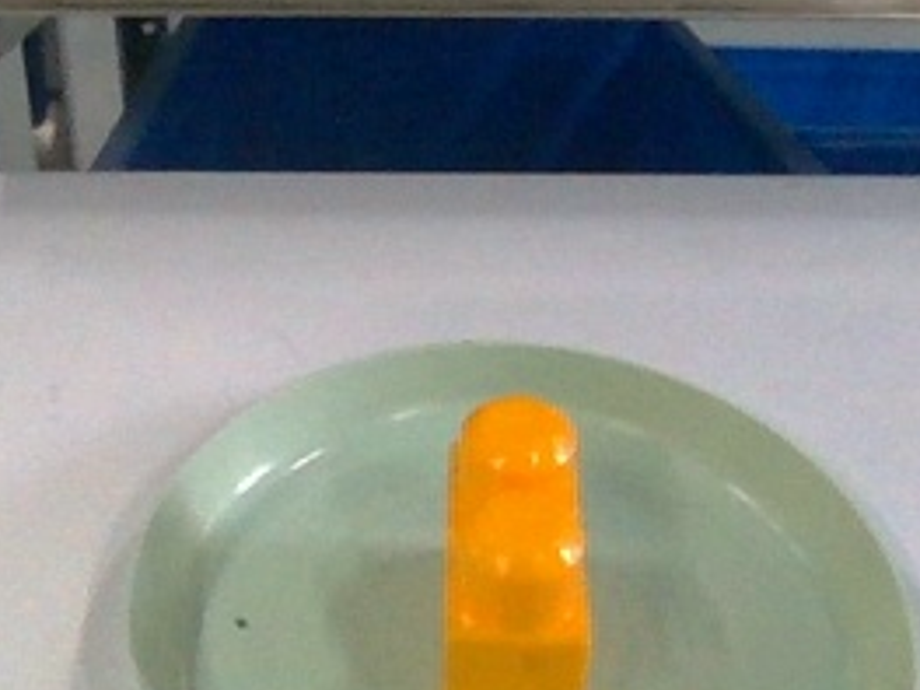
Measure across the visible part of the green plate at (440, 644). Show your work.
Physical size ≈ 17.3 cm
Opposite edges: (134, 644), (914, 644)
Size in the image = 914 - 134 = 780 px
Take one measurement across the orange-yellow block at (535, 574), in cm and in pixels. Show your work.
Physical size ≈ 2.8 cm
Opposite edges: (446, 572), (585, 576)
Size in the image = √((585 - 446)² + (576 - 572)²) = 139 px
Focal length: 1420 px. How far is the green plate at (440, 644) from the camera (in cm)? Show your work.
Depth = focal length · physical size / size in the image = 1420 · 17.3 / 780 = 31.5 cm
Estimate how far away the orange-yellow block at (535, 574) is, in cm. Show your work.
Depth = focal length · physical size / size in the image = 1420 · 2.8 / 139 = 28.6 cm
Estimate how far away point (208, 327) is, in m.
0.444
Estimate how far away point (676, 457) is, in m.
0.380
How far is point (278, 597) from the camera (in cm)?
33.8
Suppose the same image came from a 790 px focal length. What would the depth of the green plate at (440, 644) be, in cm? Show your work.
Depth = focal length · physical size / size in the image = 790 · 17.3 / 780 = 17.5 cm
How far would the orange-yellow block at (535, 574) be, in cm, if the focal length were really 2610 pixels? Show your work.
Depth = focal length · physical size / size in the image = 2610 · 2.8 / 139 = 52.6 cm
